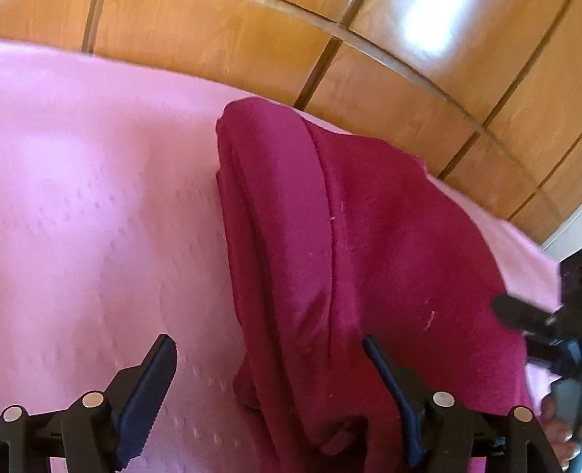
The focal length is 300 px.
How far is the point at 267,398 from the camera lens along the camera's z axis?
11.2 cm

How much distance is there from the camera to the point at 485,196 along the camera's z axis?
29.38 inches

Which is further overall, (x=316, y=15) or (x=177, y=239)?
(x=316, y=15)

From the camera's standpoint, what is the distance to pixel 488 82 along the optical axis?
48.4 centimetres

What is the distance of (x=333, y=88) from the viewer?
509 millimetres

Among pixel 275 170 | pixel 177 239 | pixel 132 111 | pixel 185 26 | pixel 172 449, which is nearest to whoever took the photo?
pixel 172 449

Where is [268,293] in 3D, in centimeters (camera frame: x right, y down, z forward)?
(-1.0, 2.6, 13.4)

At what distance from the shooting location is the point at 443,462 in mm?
47

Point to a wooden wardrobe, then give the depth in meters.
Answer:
(268,18), 0.399 meters

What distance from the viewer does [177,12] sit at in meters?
0.36

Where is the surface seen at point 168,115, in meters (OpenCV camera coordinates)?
(-0.138, -0.143, 0.309)

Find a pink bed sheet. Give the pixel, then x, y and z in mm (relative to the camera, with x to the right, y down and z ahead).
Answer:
(37, 210), at (-172, -22, 152)

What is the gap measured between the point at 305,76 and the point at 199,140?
29.5cm

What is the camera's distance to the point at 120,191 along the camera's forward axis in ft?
0.66

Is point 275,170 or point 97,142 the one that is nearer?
point 275,170

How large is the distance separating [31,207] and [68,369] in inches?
4.78

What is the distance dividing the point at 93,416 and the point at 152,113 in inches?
12.80

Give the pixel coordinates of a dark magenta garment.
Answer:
(346, 249)

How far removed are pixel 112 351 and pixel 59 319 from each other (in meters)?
0.04

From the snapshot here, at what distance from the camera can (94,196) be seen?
18.6 centimetres
